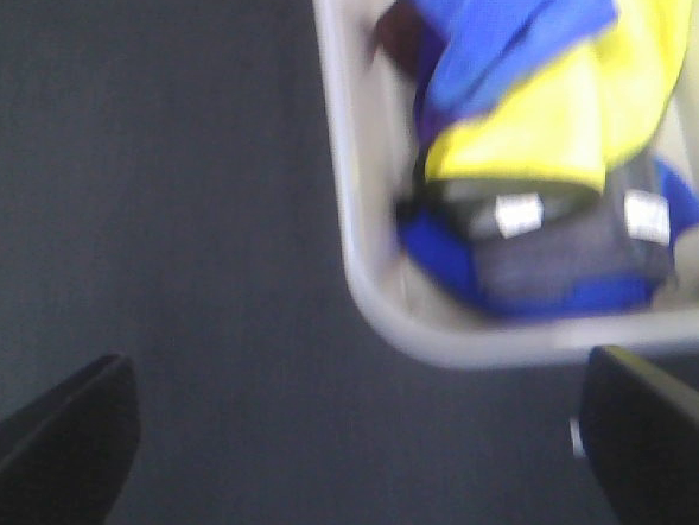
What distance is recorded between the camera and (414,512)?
1.338ft

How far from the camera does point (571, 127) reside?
0.36 metres

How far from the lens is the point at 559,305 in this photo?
0.39 m

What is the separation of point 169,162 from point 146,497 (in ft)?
0.82

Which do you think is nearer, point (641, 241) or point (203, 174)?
point (641, 241)

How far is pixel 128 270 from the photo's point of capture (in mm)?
466

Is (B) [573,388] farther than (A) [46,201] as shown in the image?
No

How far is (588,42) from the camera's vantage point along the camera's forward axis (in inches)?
14.16

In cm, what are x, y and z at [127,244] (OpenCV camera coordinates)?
(-17.4, -1.5, 46.9)

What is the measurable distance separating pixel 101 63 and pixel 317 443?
0.35m

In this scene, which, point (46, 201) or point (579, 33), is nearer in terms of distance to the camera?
point (579, 33)

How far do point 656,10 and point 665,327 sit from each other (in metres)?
0.23

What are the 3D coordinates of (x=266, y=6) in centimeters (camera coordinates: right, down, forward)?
(-6.7, -20.5, 47.2)

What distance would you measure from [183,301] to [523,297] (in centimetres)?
24.9

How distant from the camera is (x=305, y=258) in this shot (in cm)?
44.2

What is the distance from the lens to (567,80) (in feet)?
1.18

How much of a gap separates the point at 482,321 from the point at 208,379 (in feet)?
0.67

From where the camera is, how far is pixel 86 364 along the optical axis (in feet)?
1.52

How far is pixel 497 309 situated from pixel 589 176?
0.10 meters

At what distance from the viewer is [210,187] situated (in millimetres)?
462

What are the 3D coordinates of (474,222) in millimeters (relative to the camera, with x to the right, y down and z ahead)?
(83, -27, 394)
